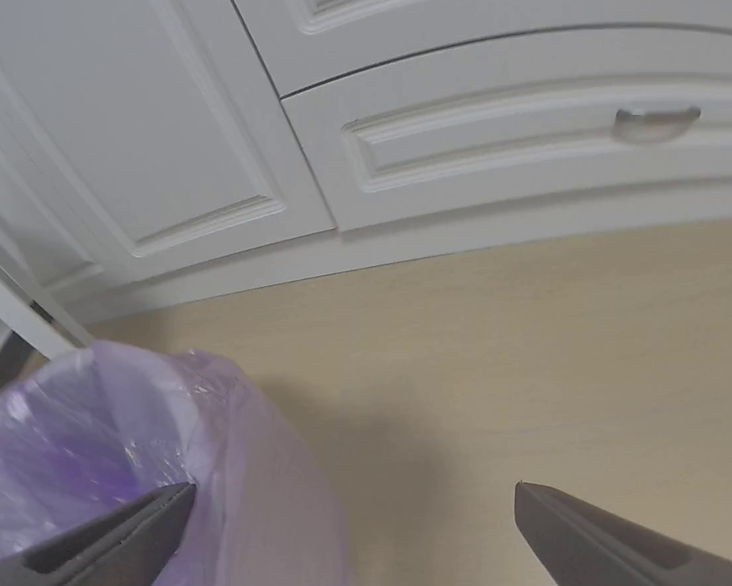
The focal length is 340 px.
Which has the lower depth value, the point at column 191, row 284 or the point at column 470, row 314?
point at column 470, row 314
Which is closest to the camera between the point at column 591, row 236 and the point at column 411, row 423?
point at column 411, row 423
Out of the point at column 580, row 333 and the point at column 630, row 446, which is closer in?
point at column 630, row 446
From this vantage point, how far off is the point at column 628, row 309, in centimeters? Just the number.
33.5
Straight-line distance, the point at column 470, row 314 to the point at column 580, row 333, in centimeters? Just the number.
12.7
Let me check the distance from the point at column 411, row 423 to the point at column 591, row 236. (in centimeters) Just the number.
35.1
